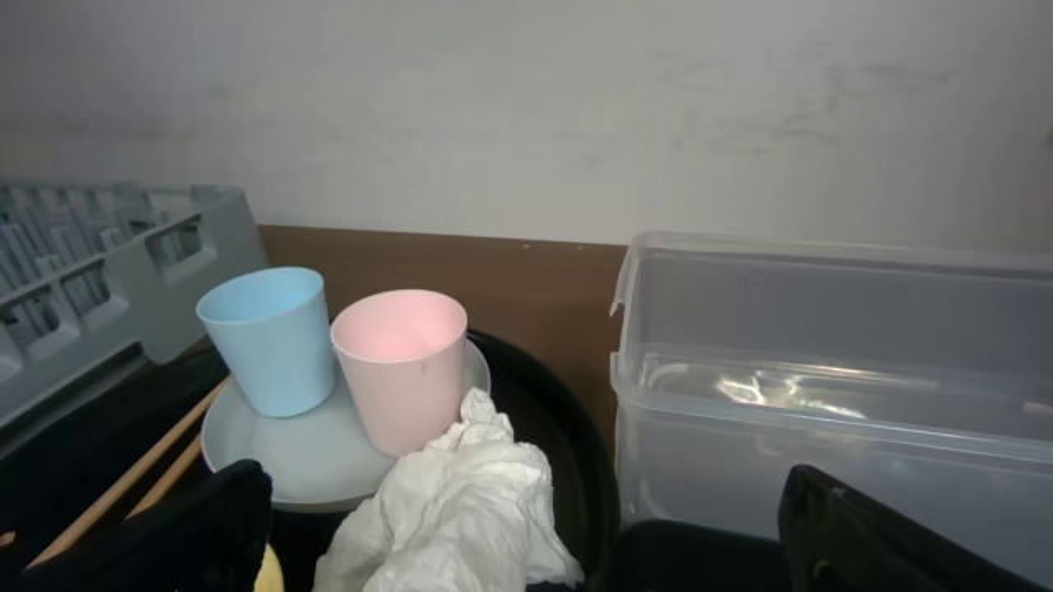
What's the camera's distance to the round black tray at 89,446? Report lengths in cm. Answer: 35 cm
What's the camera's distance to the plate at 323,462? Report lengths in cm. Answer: 33 cm
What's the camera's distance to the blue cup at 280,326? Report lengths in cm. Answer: 32 cm
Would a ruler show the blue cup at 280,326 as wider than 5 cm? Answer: yes
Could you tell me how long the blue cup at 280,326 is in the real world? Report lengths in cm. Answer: 10 cm
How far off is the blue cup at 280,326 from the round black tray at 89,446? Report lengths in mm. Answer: 164 mm
